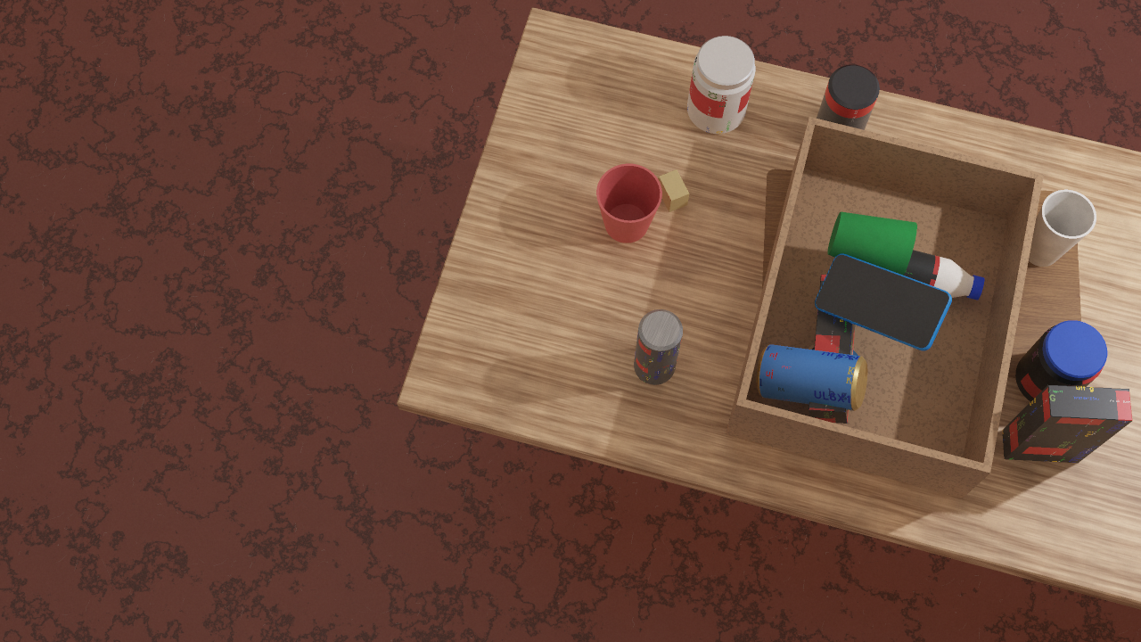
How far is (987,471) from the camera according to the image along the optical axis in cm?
158.3

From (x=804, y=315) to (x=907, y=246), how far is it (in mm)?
173

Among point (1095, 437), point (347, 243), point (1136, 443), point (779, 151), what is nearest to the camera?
point (1095, 437)

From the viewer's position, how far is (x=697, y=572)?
2.383 meters

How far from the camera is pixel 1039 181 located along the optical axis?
1.718 metres

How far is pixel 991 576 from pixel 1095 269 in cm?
77.0

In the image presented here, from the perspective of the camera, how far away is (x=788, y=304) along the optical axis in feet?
5.852

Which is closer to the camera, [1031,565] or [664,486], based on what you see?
[1031,565]

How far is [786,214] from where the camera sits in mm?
1701

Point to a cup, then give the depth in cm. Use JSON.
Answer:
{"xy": [628, 201], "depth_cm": 182.9}

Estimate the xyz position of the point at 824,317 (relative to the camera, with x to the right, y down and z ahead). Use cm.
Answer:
(31.4, -0.4, 169.7)

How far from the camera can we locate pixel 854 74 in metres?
1.772

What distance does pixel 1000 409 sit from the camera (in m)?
1.609

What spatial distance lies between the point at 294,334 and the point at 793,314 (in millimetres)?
1106

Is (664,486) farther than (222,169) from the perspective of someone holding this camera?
No

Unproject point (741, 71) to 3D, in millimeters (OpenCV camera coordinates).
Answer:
(219, -320, 1766)

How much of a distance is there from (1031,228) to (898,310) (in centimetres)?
21.3

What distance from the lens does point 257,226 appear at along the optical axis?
8.606 feet
